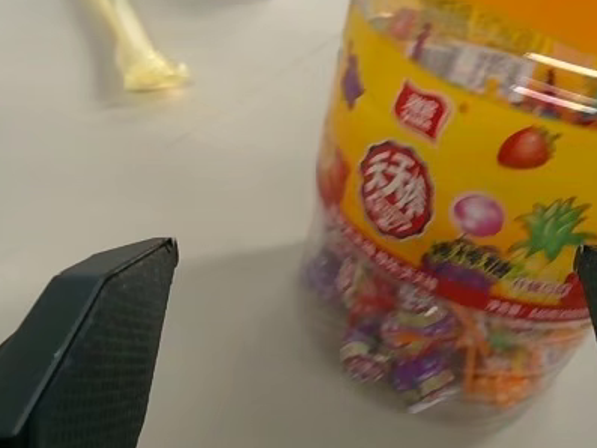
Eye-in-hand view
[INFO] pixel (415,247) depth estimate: 186 millimeters
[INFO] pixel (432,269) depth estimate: 188 millimeters
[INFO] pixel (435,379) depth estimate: 226 millimeters
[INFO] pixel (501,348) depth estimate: 208 millimeters
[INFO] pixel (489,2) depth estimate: 137 millimeters
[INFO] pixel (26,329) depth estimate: 68 millimeters
